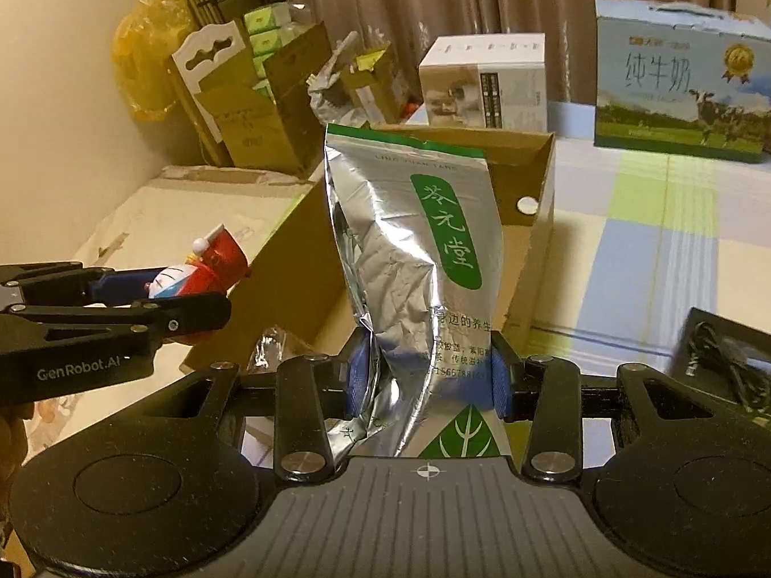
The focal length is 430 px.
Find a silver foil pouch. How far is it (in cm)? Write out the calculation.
Position in the image: (414, 212)
Endpoints: (350, 296), (499, 281)
Apparent span = √((499 - 350)² + (296 - 281)²) = 150 px
Actual span ≈ 4.9 cm
Depth = focal length · actual span / apparent span = 430 · 4.9 / 150 = 14.0 cm
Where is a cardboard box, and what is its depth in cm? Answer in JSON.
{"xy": [480, 81], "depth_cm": 57.2}
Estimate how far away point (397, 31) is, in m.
1.621
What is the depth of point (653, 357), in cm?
34.7
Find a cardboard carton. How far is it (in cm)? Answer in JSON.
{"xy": [293, 289], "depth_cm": 38.7}
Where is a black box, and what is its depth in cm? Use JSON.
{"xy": [765, 351], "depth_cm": 27.1}
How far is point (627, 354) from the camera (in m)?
0.355
